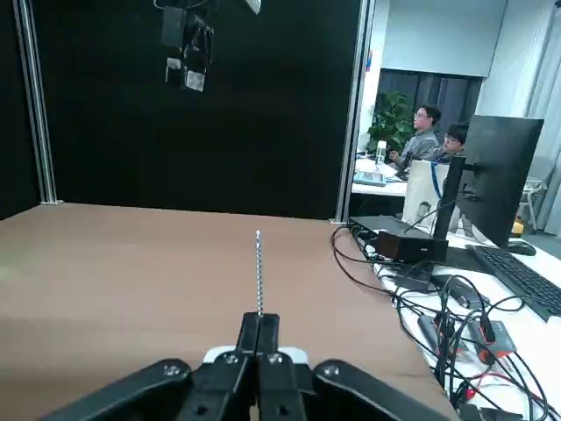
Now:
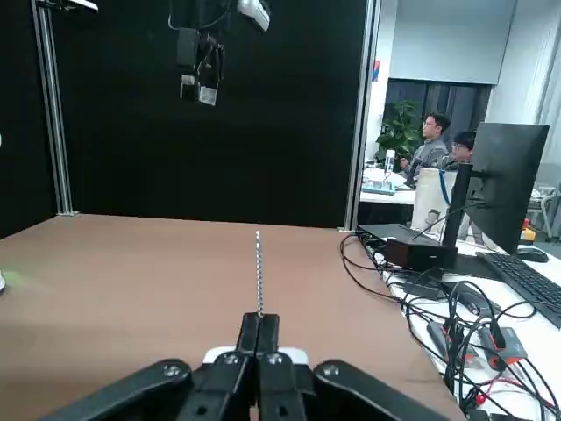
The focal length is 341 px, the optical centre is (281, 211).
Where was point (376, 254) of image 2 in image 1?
[367, 247]
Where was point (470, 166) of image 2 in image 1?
[463, 159]
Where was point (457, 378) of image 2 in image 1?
[447, 372]
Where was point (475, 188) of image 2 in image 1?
[467, 181]
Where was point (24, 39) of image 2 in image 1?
[0, 18]
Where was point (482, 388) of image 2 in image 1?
[472, 382]
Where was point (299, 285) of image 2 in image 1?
[290, 278]
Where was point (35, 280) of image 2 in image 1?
[17, 272]
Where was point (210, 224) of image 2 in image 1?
[200, 215]
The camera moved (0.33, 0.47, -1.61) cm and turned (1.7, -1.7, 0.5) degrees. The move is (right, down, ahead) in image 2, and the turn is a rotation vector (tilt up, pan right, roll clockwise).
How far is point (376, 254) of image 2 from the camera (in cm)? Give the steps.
Same point in image 1: (367, 247)
Lens distortion: small
Without the rotation = (367, 247) rotated by (-1.7, 1.7, -0.5) degrees = (379, 257)
Shift in x = 379 − 376 = 3 px, too small to triangulate
Estimated depth ≈ 111.8 cm
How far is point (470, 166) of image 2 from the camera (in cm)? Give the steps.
Same point in image 1: (463, 159)
Lens distortion: small
Without the rotation = (463, 159) rotated by (-1.7, 1.7, -0.5) degrees = (475, 167)
Shift in x = 475 − 470 = 5 px, too small to triangulate
Estimated depth ≈ 103.2 cm
